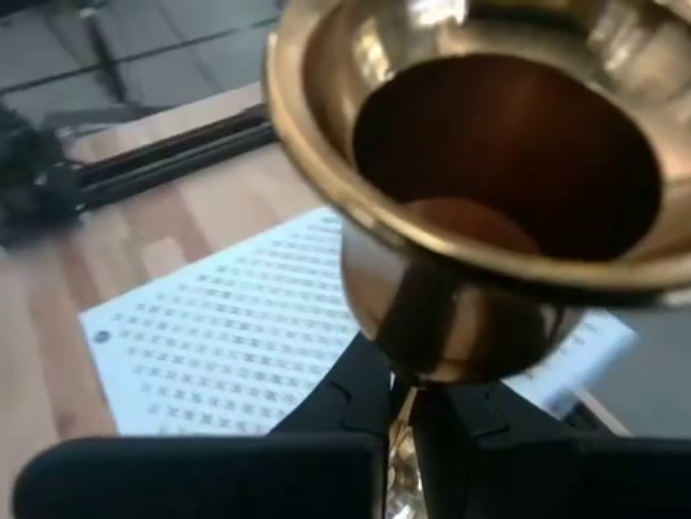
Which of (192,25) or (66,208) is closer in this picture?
(66,208)

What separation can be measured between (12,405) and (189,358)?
0.27 m

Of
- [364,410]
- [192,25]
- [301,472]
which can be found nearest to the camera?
[301,472]

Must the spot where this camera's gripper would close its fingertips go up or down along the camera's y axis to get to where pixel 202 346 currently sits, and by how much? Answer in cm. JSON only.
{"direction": "down", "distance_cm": 4.0}

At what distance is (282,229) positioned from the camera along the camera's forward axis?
15.37 inches

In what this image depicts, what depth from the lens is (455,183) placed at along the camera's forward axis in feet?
0.28

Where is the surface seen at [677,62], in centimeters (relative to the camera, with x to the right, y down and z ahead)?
(5.0, -3.0, 6.9)

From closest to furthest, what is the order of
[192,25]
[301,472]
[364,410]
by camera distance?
[301,472] < [364,410] < [192,25]

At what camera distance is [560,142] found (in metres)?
0.08

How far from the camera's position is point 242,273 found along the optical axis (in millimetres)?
361

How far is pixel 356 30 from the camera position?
0.231 feet

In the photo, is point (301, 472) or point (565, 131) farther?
point (565, 131)

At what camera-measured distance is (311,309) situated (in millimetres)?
339

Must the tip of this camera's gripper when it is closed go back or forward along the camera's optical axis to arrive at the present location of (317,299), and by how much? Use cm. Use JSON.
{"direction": "forward", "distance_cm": 23.6}

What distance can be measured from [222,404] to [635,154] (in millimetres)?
273

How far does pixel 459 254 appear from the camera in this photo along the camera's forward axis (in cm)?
4.3

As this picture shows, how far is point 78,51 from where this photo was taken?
287.2cm

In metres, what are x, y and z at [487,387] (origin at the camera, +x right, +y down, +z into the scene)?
(0.022, 0.020, 0.072)

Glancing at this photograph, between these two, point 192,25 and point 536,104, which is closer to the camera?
point 536,104

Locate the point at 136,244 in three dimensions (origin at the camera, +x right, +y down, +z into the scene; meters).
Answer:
(-0.265, -0.019, 0.596)

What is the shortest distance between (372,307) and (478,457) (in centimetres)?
2.5

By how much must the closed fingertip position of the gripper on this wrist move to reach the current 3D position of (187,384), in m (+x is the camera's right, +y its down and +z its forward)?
(-0.114, 0.061, 0.193)

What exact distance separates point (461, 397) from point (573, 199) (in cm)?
3.8

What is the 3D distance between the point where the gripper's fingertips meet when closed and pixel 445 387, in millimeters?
36

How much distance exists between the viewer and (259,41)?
9.713 ft

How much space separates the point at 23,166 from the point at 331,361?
0.49 m

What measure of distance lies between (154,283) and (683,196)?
349 mm
